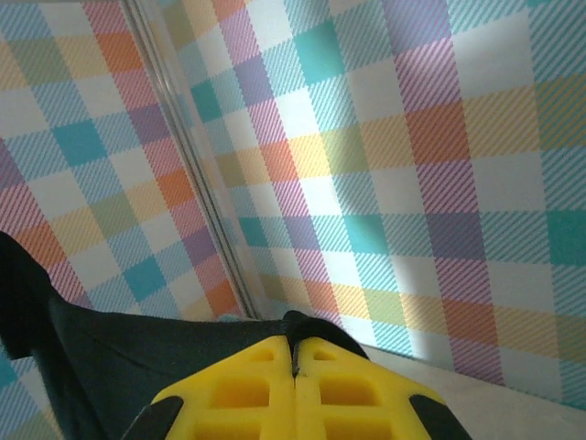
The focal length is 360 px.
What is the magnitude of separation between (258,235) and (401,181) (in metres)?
0.444

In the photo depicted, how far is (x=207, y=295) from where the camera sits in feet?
3.360

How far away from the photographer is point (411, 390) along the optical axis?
64mm

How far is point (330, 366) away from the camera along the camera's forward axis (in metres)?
0.074

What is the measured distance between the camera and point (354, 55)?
58.2 centimetres

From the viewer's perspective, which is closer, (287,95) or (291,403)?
(291,403)

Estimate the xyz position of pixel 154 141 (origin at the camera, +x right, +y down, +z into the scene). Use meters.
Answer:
(-0.341, -0.202, 0.910)

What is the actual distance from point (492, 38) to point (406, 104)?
14.0 cm

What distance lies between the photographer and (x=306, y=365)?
0.074 metres

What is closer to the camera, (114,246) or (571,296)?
(571,296)

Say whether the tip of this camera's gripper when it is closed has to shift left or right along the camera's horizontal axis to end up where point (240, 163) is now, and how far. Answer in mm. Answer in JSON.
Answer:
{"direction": "left", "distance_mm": 120}

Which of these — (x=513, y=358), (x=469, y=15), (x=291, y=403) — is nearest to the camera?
(x=291, y=403)

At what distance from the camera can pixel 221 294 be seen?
3.476ft

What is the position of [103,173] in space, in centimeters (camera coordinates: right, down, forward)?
(-42.5, -10.9, 82.3)

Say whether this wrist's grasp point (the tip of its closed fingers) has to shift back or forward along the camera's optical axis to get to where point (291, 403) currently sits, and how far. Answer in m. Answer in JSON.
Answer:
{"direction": "back", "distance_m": 0.031}

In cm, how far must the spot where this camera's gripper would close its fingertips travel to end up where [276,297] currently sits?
95.5

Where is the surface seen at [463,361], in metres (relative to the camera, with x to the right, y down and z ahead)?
(0.343, 0.275, 0.700)

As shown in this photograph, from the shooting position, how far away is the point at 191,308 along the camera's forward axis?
988 millimetres

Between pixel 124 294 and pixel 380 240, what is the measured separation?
1.992 feet

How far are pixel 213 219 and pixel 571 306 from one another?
0.812m

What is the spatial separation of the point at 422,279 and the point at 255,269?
496mm

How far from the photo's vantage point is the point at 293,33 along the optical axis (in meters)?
0.636

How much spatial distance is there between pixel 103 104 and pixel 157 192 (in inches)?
9.16

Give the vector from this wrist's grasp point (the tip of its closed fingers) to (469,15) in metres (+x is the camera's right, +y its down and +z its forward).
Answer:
(0.233, -0.302, 0.369)

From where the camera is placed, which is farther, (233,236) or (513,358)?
(233,236)

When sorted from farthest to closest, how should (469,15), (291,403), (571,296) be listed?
1. (571,296)
2. (469,15)
3. (291,403)

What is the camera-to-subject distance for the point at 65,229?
76.5 cm
